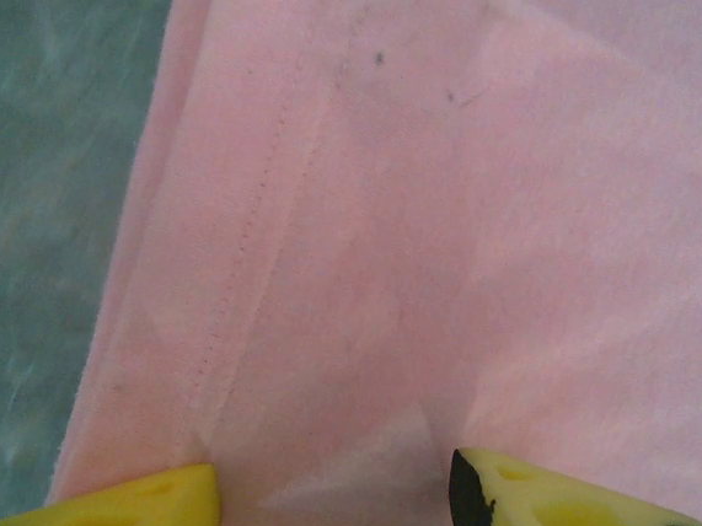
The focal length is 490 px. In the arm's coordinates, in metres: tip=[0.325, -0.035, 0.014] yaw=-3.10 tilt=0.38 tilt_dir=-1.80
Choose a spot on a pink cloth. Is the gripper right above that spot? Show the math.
Pink cloth: at (432, 221)
Going straight down, the gripper lands at: (330, 466)
Error right in the picture ≈ 0.021 m
Error up in the picture ≈ 0.049 m
Picture right, in the arm's axes = (cos(yaw), sin(yaw)) = (cos(-3.10), sin(-3.10)) = (-0.999, -0.042)
Picture up, in the arm's axes = (-sin(yaw), cos(yaw)) = (0.042, -0.999)
Move = error right · picture right + error up · picture up = 0.021 · (-0.999, -0.042) + 0.049 · (0.042, -0.999) = (-0.019, -0.050) m
New position = tip + move = (0.325, -0.035) + (-0.019, -0.050) = (0.306, -0.085) m
Distance to move = √((-0.019)² + (-0.050)²) = 0.053 m
Lined up (within 0.02 m)? 0.053 ≥ 0.02, so no
